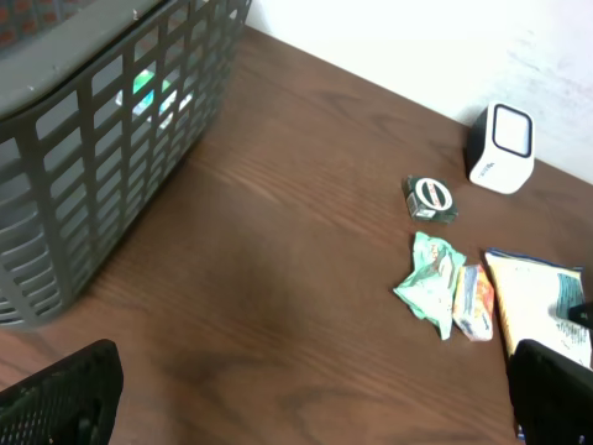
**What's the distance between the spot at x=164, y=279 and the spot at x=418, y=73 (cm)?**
Close to 53.8 centimeters.

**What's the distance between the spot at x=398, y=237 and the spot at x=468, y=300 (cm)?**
Close to 11.7 centimeters.

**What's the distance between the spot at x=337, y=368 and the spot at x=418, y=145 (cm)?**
Close to 39.9 centimeters.

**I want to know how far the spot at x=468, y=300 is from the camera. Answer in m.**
Roughly 0.445 meters.

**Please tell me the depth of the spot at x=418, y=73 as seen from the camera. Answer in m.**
The spot at x=418, y=73 sits about 0.677 meters away.

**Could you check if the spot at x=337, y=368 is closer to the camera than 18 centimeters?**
no

